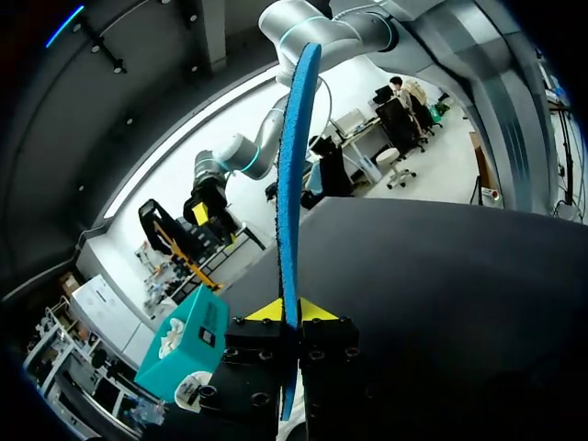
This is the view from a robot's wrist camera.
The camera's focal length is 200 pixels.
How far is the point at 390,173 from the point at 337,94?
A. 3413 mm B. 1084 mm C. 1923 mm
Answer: C. 1923 mm
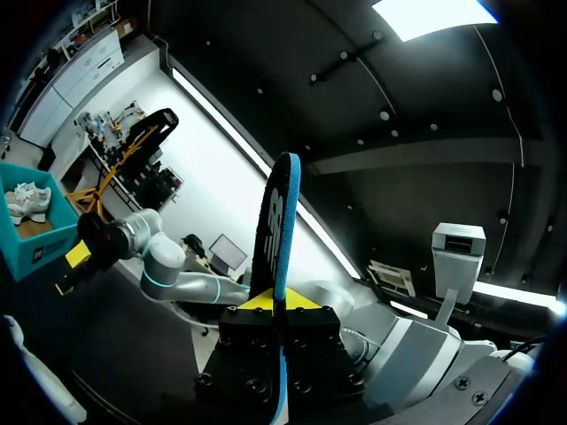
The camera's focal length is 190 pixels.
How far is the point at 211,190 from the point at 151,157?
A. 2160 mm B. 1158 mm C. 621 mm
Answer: B. 1158 mm
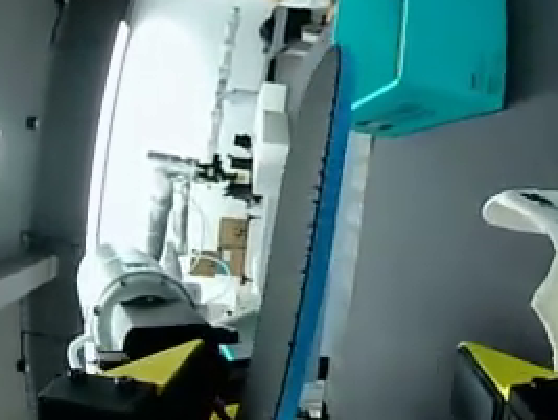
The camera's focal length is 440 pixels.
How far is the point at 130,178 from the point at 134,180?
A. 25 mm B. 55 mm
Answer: B. 55 mm
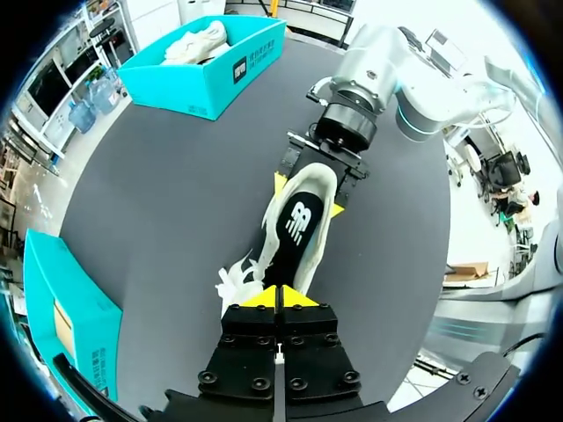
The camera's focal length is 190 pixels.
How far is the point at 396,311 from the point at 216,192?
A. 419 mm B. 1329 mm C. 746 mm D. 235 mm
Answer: A. 419 mm
